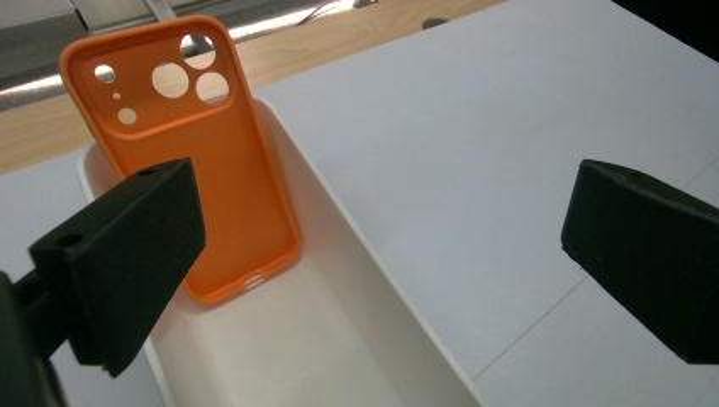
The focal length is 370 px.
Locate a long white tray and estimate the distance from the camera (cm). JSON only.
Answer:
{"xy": [339, 255], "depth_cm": 19.7}

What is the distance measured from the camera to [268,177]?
0.725 feet

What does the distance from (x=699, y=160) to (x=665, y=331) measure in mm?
407

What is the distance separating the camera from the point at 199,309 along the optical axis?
22.8 centimetres

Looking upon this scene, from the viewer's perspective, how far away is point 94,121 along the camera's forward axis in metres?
0.17

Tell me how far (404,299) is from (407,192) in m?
0.15

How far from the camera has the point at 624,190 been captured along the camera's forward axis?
7.2cm

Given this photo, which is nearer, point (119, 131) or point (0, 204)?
point (119, 131)

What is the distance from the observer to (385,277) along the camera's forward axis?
0.511ft

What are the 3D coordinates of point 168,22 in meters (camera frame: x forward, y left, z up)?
(0.171, 0.089, 0.085)

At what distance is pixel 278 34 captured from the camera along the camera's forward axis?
0.43m

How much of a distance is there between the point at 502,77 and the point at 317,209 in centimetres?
30.0

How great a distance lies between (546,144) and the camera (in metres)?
0.35

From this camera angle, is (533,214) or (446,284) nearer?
(446,284)

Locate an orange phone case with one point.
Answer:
(200, 170)

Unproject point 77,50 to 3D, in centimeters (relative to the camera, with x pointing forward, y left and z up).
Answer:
(15.5, 12.0, 6.5)

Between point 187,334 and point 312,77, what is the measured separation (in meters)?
0.25

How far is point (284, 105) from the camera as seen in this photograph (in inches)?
13.15

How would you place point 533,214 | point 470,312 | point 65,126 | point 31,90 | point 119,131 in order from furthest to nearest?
point 31,90 > point 65,126 > point 533,214 > point 470,312 > point 119,131
